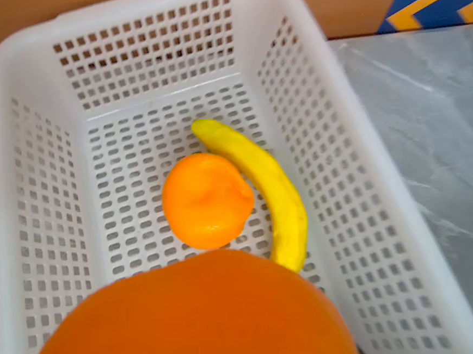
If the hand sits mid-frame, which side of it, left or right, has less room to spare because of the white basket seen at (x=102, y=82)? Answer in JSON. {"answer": "left"}
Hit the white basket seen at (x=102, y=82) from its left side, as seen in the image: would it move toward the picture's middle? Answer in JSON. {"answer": "yes"}
